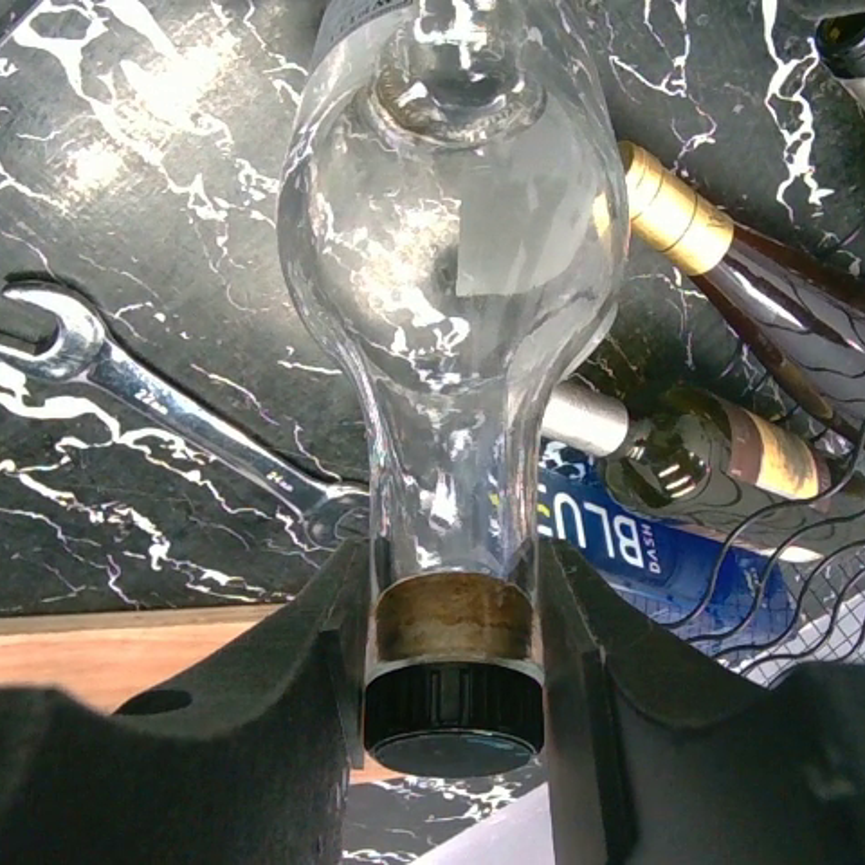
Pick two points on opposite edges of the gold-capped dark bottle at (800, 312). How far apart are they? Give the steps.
Actual size ≈ 5.3 cm
Edges: (766, 366), (828, 269)
Size in pixels = √((828 − 766)² + (366 − 269)²) = 115 px
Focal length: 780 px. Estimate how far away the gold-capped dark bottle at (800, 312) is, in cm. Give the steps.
Depth = focal length × actual size / size in pixels = 780 × 5.3 / 115 = 35.9 cm
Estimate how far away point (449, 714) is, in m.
0.113
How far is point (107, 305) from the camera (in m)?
0.324
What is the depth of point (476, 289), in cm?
15.1
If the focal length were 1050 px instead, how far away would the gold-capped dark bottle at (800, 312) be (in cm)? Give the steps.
Depth = focal length × actual size / size in pixels = 1050 × 5.3 / 115 = 48.4 cm
